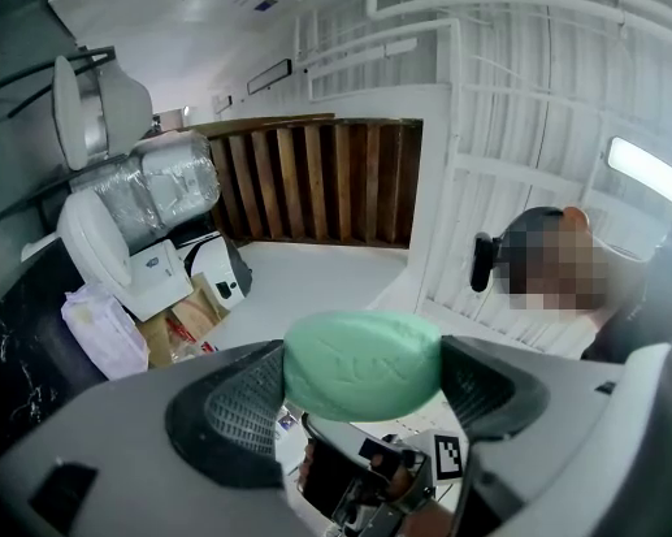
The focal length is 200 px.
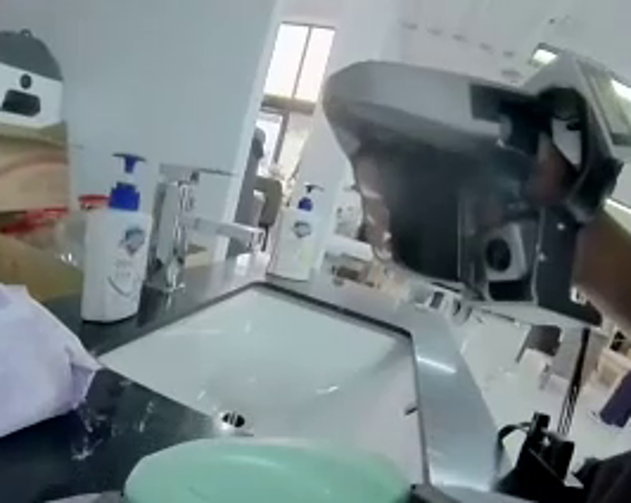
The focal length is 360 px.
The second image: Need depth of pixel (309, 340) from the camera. Somewhere near 0.49 meters.
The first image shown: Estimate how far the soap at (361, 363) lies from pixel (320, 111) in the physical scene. About 2.42 meters apart.
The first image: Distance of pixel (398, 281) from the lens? 1.93 meters.
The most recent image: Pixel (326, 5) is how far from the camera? Depth: 3.73 meters.
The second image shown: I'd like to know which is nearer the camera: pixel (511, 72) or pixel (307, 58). Closer: pixel (511, 72)
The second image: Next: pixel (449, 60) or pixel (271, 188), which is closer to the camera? That would be pixel (271, 188).
